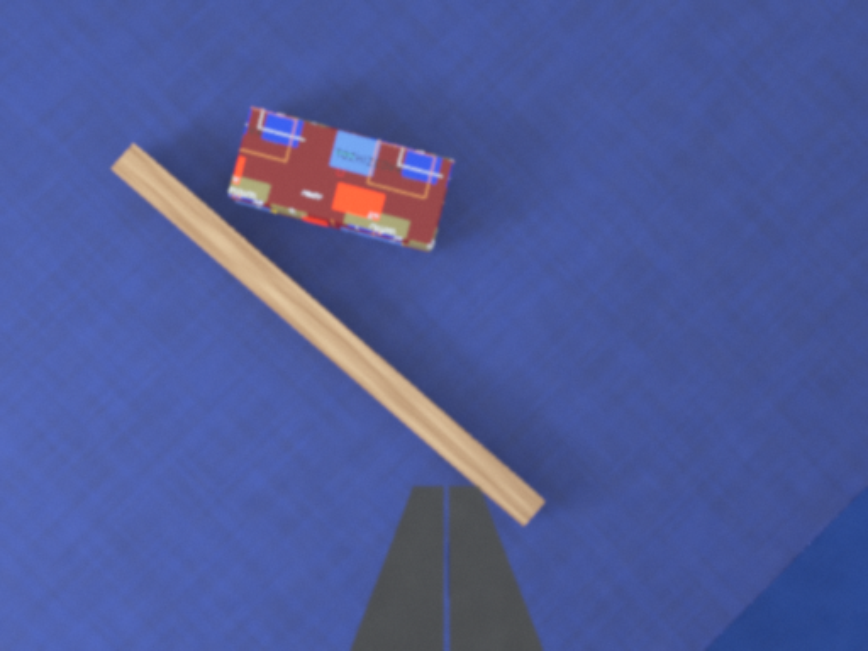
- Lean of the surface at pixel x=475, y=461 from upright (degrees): 90
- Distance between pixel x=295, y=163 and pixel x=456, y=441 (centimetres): 15.8
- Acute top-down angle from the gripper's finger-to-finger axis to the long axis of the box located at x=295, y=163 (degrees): 14
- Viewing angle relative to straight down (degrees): 4
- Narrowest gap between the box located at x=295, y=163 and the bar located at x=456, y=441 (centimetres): 1.2
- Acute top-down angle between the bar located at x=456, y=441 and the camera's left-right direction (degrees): 41
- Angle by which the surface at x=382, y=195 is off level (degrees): 0
